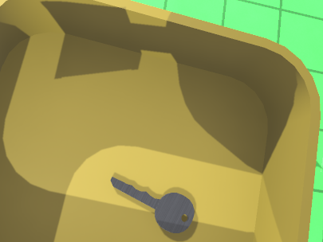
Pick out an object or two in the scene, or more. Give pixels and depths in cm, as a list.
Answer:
- tray [128, 118]: 21.8 cm
- key [163, 207]: 20.9 cm

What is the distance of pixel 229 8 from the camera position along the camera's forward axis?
24.6 cm

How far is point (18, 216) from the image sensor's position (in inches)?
7.78

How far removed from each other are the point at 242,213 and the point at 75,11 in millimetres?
133

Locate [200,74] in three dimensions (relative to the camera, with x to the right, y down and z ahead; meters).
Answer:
(0.022, -0.026, 0.231)

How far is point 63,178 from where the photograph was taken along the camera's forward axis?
205 millimetres

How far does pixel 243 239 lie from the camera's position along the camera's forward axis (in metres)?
0.217

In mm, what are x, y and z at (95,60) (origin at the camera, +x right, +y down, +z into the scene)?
(-35, -32, 220)

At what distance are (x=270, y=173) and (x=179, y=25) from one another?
0.091 m

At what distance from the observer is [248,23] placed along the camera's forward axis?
0.247 m

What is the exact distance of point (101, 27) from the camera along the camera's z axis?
204 millimetres

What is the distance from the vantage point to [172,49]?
0.701 ft

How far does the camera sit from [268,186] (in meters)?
0.215
